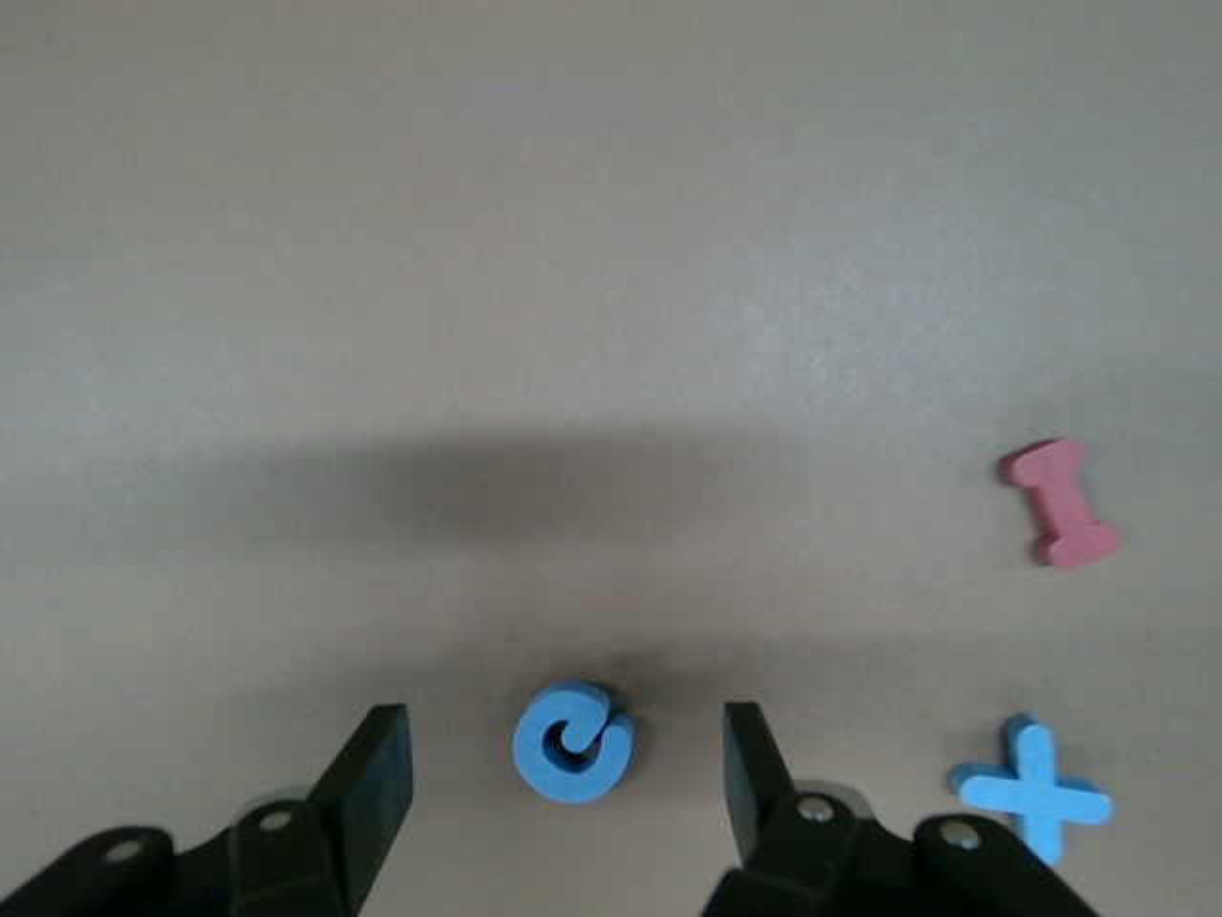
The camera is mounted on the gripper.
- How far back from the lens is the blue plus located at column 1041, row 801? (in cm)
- About 19.0 cm from the camera.
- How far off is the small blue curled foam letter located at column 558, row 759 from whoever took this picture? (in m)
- Maybe 0.202 m.
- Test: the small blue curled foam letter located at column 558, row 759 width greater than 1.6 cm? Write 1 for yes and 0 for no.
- 1
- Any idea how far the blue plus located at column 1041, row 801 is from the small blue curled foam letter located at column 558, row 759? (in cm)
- Somewhere around 12.7 cm.
